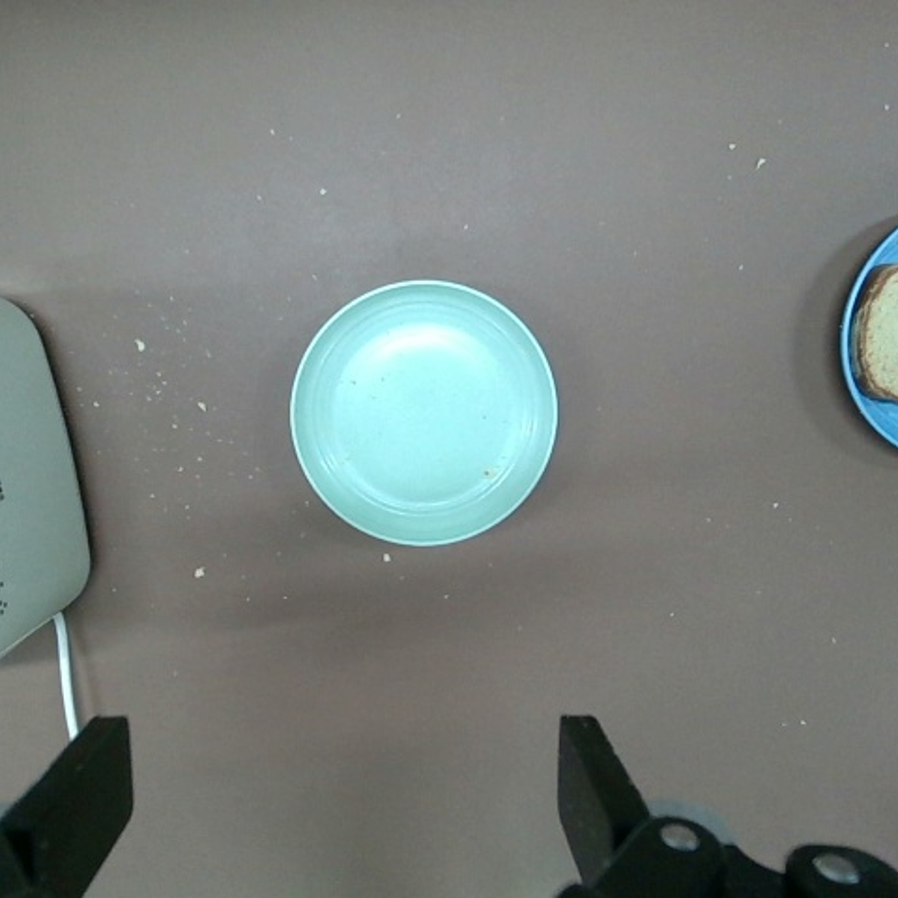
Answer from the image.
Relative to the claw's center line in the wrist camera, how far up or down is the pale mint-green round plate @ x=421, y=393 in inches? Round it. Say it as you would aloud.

Up by three inches

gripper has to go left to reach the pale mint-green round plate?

No

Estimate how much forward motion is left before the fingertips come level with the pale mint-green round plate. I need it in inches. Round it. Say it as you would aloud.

Sixteen inches

